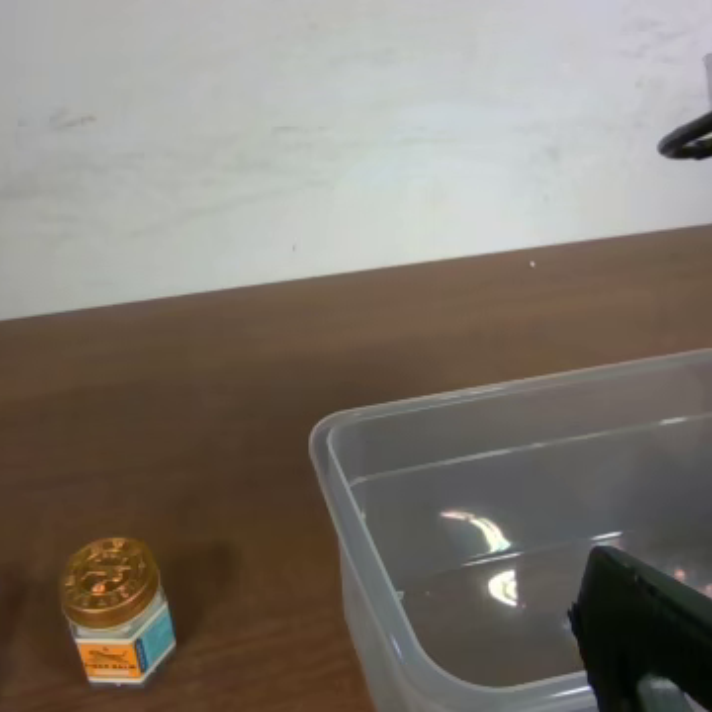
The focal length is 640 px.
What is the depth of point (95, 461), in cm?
40.5
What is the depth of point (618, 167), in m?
0.651
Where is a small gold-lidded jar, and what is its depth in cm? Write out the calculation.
Location: (115, 604)
Edges: (70, 623), (164, 601)
Size in pixels = √((164 - 70)² + (623 - 601)²) = 97 px
Physical size ≈ 3.7 cm
Distance = focal length · physical size / size in pixels = 640 · 3.7 / 97 = 24.4 cm
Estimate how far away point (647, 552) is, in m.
0.311
